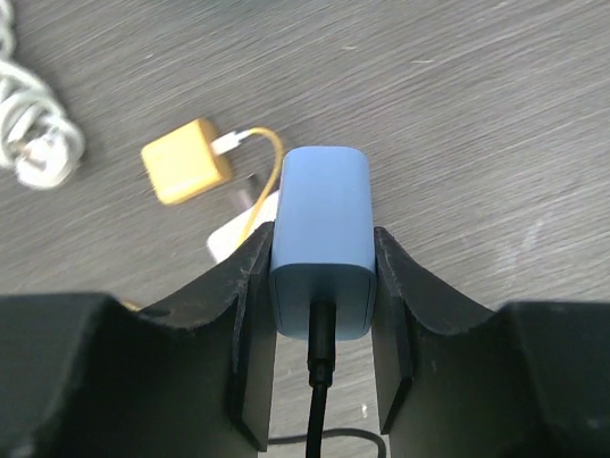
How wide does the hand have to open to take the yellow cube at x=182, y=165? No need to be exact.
4 centimetres

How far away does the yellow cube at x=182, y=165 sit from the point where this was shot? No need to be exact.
28 centimetres

